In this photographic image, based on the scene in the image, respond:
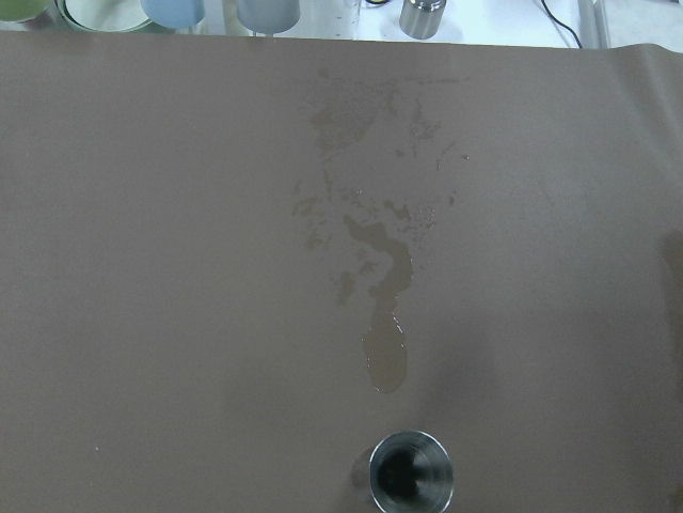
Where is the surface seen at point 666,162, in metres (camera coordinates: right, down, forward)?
(0.342, -0.101, 0.520)

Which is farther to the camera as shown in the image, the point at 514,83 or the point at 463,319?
the point at 514,83

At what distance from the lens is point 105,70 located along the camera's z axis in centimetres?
50.0

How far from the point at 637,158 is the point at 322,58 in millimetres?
349

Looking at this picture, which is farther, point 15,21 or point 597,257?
point 15,21

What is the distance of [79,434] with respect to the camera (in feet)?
1.202

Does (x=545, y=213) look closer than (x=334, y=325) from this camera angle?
No

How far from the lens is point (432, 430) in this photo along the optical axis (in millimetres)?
392

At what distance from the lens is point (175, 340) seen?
0.400 m

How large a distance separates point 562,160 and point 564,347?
198 millimetres

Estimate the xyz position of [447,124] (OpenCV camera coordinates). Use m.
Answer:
(0.109, -0.139, 0.514)

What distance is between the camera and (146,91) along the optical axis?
1.624 feet

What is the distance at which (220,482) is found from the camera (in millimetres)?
363

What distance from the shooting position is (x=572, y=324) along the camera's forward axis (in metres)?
0.438

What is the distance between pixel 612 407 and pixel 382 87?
373 millimetres

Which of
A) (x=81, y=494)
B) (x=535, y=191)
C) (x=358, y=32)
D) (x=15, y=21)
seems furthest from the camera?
(x=358, y=32)

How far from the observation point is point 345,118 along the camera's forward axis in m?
0.505

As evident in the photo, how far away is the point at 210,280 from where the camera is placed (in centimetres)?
42.3

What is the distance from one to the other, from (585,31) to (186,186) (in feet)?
2.056

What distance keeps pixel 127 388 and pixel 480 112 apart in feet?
1.397

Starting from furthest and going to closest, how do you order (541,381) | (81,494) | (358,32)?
1. (358,32)
2. (541,381)
3. (81,494)

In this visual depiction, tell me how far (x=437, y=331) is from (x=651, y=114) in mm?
361

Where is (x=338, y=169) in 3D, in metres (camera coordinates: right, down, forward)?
(-0.003, -0.087, 0.480)
